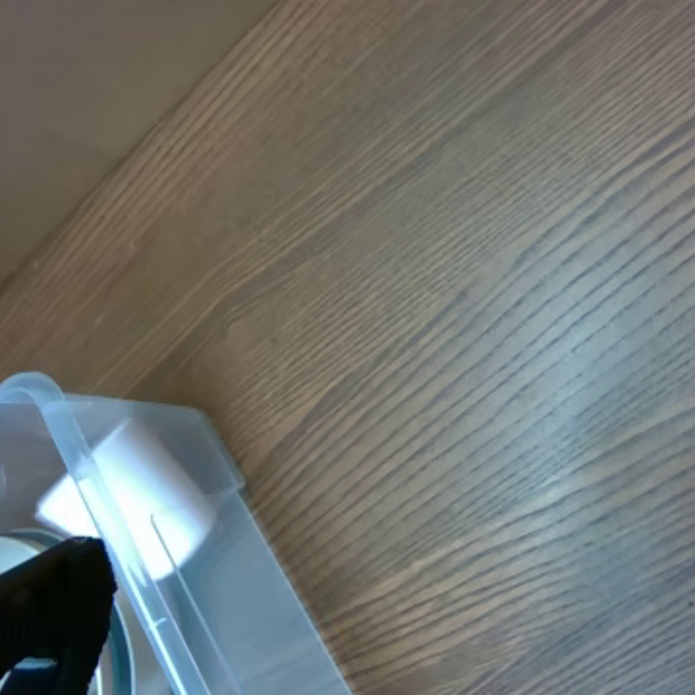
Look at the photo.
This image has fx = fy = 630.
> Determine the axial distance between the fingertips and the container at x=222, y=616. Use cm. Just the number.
21.3
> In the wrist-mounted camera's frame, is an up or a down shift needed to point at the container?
down
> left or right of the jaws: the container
left
